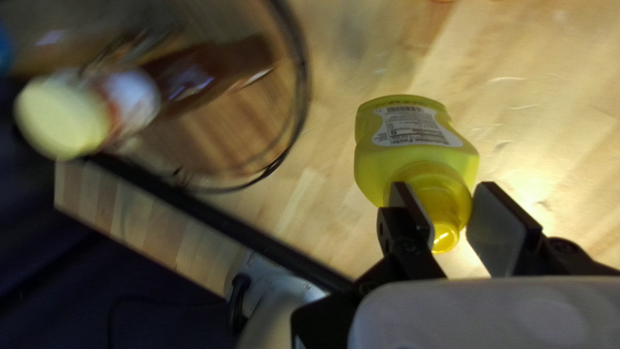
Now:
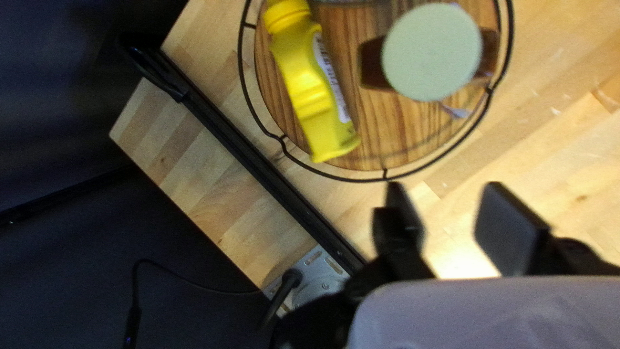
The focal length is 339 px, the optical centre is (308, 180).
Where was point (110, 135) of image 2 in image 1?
[55, 201]
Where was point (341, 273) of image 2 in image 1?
[277, 267]
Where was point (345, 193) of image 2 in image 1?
[250, 197]
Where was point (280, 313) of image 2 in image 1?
[246, 313]
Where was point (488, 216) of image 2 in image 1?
on the gripper
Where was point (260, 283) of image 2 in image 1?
[222, 292]
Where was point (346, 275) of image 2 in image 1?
[282, 268]
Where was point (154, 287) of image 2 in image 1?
[164, 315]
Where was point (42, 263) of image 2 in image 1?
[59, 322]
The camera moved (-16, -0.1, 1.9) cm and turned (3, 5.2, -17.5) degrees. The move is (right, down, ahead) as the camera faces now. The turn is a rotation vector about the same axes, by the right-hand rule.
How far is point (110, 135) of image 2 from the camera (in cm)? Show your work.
In image 1: (55, 201)
Lens distortion: small
Without the rotation = (55, 201) rotated by (-3, -5.2, 17.5) degrees = (7, 133)
Shift in x = 7 - 110 = -103 px
Pixels from centre = 7 - 308 = -301 px
Depth = (focal length * move right - pixels from centre * move ahead) / shift = (339 * (-16) - (-301) * 1.9) / (-103) = (-5424 - (-571.9)) / (-103) = -4852.1 / (-103) = 47.1 cm
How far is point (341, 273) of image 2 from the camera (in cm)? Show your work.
In image 1: (277, 267)
Lens distortion: small
Without the rotation = (277, 267) rotated by (-3, -5.2, 17.5) degrees = (217, 269)
Shift in x = 217 - 341 = -124 px
Pixels from centre = 217 - 308 = -91 px
Depth = (focal length * move right - pixels from centre * move ahead) / shift = (339 * (-16) - (-91) * 1.9) / (-124) = (-5424 - (-172.9)) / (-124) = -5251.1 / (-124) = 42.3 cm
